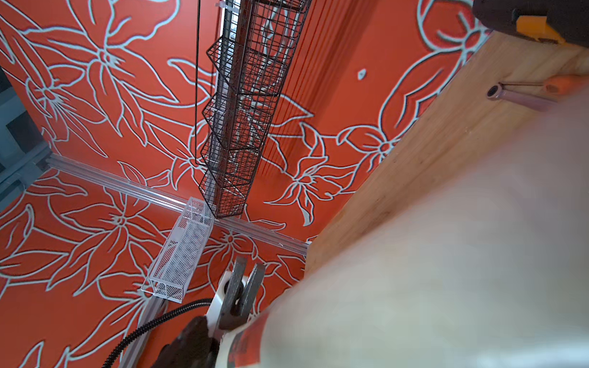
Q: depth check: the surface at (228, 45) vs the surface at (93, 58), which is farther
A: The surface at (93, 58).
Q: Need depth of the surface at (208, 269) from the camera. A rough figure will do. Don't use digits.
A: Seventy-nine centimetres.
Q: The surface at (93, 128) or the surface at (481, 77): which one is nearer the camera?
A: The surface at (481, 77).
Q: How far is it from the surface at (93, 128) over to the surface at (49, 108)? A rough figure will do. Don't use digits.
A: Twelve centimetres.
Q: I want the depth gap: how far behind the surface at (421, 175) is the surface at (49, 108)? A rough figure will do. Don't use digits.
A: Twenty-six centimetres.
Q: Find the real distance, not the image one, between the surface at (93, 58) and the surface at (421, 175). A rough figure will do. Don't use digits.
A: Seventy-four centimetres.
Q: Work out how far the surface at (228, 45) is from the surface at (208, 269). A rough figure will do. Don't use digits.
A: Sixty-three centimetres.
